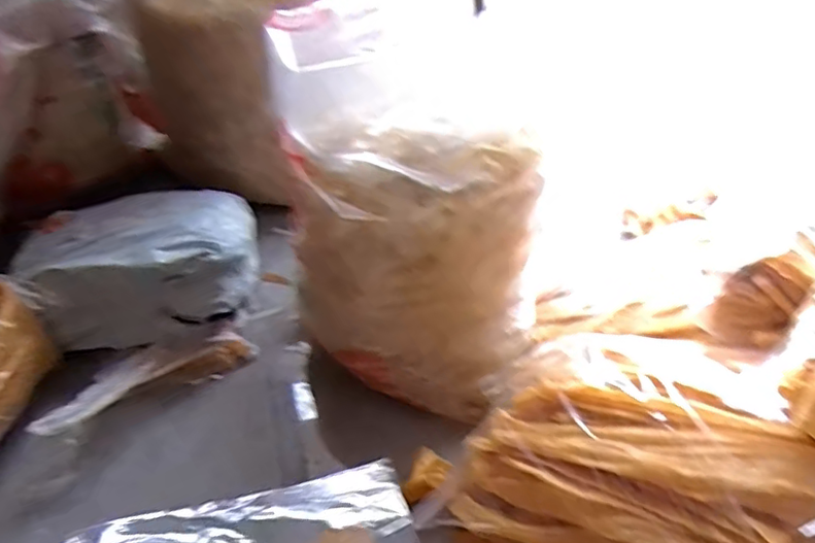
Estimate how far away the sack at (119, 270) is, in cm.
105.0
